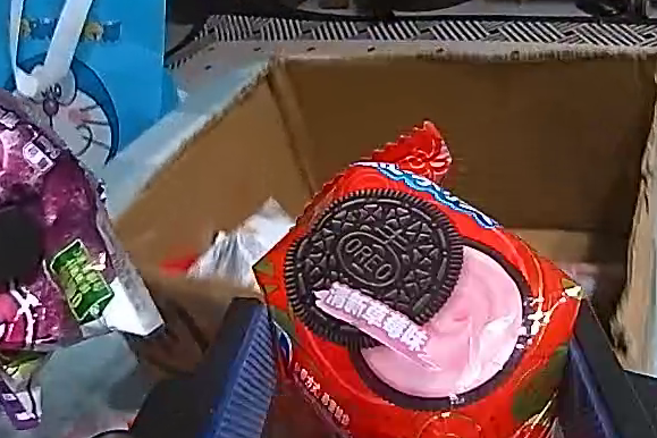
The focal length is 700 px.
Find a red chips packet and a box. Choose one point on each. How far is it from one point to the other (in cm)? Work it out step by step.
Red chips packet: pixel (430, 326), depth ≈ 9.6 cm
Box: pixel (556, 142), depth ≈ 31.0 cm
Difference across the image ≈ 6.9 cm
Depth difference = 31.0 - 9.6 = 21.4 cm
Total distance = √(difference across the image² + depth difference²) = √(6.9² + 21.4²) = 22.5 cm
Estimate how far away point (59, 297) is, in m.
0.191
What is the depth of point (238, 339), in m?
0.097
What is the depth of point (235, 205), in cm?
32.4
